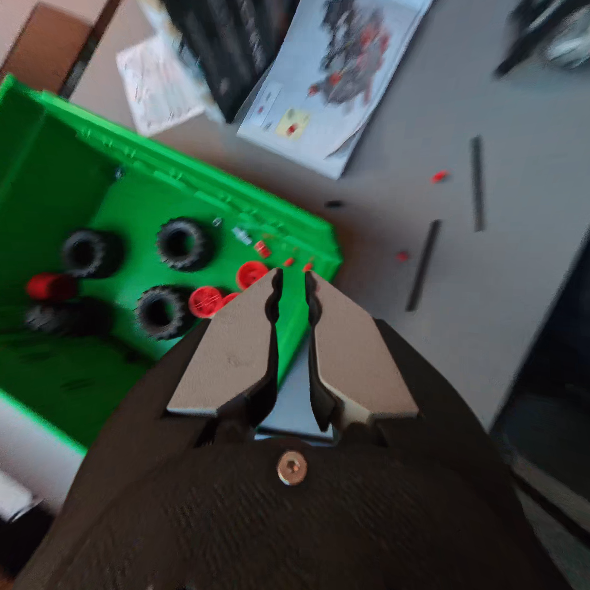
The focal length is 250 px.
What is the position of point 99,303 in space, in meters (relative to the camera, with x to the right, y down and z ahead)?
(-0.221, 0.009, 0.280)

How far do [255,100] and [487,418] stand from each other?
0.404 metres

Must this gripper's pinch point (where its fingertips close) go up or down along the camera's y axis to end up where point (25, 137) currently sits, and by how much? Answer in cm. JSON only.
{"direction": "up", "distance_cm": 12.2}

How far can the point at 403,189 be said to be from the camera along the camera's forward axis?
255 mm

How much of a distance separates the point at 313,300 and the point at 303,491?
69 millimetres

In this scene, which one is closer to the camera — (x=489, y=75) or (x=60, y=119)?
(x=60, y=119)

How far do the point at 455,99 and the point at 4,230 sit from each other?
455 millimetres

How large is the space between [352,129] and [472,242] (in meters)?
0.166

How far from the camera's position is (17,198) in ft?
0.741

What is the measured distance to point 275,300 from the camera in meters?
0.107

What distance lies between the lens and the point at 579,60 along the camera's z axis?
222 millimetres

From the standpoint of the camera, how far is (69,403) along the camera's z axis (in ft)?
0.596

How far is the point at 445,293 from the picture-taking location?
0.243m

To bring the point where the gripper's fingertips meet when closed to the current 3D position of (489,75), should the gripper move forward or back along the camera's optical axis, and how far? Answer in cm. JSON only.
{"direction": "forward", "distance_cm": 10.1}

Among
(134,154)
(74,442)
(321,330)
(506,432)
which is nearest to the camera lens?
(321,330)

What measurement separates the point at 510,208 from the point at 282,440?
304 millimetres

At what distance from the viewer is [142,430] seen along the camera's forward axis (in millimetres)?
60

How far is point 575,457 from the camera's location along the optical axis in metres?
0.252

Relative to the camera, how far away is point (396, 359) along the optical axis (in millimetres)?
78

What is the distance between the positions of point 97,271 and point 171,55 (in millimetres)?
269

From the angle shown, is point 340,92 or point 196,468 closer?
point 196,468

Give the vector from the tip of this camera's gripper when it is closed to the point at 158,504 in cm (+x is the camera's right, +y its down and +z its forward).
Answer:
(-2.4, 5.3, -10.7)

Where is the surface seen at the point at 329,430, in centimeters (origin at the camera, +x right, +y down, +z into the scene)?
(3.4, 13.6, 24.9)

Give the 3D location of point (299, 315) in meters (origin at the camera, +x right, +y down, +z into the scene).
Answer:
(0.004, 0.017, 0.207)

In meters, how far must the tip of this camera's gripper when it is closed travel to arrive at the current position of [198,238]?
0.139

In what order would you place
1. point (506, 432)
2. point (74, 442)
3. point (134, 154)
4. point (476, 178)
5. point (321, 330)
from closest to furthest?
point (321, 330)
point (74, 442)
point (134, 154)
point (476, 178)
point (506, 432)

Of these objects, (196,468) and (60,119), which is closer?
(196,468)
